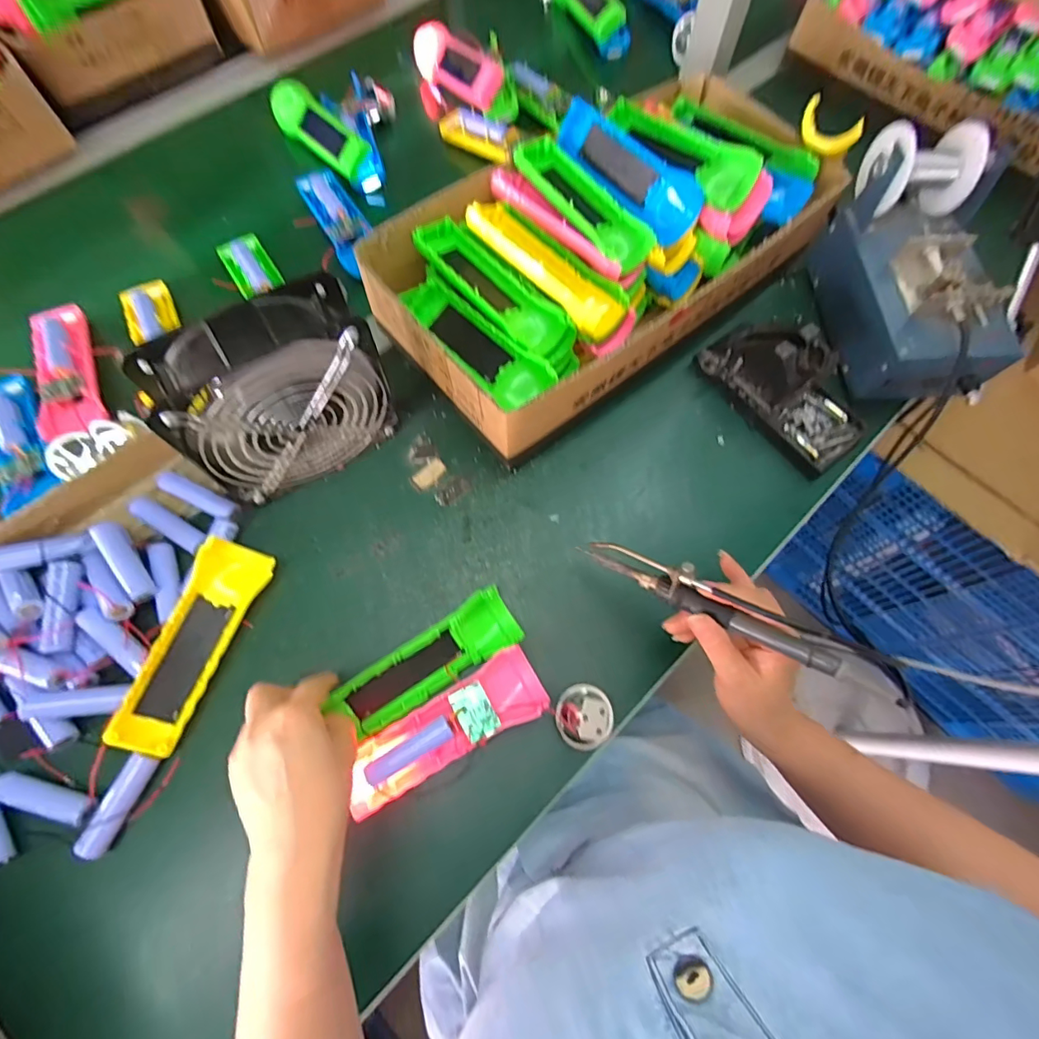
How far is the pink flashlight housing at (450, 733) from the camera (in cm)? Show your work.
Edge pixels: (351, 793), (541, 681)
Real span ≈ 16.0 cm
Span in the image = √((541 − 351)² + (793 − 681)²) = 221 px
Focal length ≈ 500 px
Depth = focal length × real span / span in the image = 500 × 16.0 / 221 = 36.2 cm
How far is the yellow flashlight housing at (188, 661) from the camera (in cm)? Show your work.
Edge pixels: (245, 546), (137, 754)
Real span ≈ 17.9 cm
Span in the image = √((245 − 137)² + (754 − 546)²) = 234 px
Depth = focal length × real span / span in the image = 500 × 17.9 / 234 = 38.2 cm
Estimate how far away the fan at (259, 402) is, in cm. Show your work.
Edge pixels: (149, 427), (370, 330)
Real span ≈ 18.5 cm
Span in the image = √((370 − 149)² + (427 − 330)²) = 241 px
Depth = focal length × real span / span in the image = 500 × 18.5 / 241 = 38.4 cm
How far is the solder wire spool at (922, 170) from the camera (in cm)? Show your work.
Edge pixels: (861, 161), (991, 161)
Real span ≈ 11.6 cm
Span in the image = 991 − 861 = 130 px
Depth = focal length × real span / span in the image = 500 × 11.6 / 130 = 44.6 cm
